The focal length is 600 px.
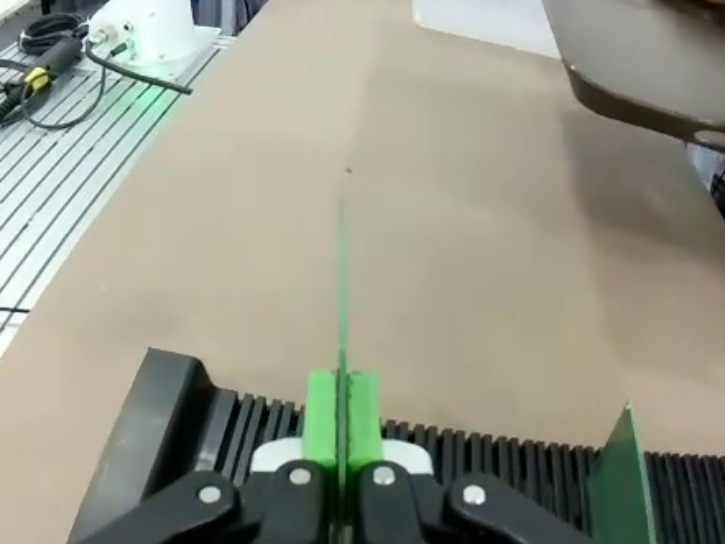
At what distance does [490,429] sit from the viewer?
0.34 metres

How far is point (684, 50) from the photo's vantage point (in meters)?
0.47

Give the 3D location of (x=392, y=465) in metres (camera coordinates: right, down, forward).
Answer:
(0.006, 0.038, 0.112)

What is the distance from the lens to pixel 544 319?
0.42 meters

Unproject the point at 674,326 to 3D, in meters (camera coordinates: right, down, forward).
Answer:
(0.253, 0.045, 0.430)

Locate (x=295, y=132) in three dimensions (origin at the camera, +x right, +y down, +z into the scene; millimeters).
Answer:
(-65, -135, 556)

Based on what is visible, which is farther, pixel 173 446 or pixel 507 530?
pixel 173 446

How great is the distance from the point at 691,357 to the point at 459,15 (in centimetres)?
58.0

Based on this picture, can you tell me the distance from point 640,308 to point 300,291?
0.27 meters

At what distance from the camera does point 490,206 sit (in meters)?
0.51

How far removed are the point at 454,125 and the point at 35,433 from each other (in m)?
0.49

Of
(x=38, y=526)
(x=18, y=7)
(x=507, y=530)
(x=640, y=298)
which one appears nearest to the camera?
(x=507, y=530)

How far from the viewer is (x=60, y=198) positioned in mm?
645

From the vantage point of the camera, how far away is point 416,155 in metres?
0.55

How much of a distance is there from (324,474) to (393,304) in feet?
0.98

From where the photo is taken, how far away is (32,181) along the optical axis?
26.10 inches

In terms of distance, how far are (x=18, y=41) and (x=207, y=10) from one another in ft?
3.95

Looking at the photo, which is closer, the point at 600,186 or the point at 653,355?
the point at 653,355

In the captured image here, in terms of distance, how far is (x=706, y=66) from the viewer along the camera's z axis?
17.83 inches

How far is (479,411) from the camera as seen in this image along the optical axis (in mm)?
351

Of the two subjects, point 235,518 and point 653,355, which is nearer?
point 235,518

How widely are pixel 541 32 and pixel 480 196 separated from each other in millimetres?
407

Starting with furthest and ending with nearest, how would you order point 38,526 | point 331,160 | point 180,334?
point 331,160, point 180,334, point 38,526
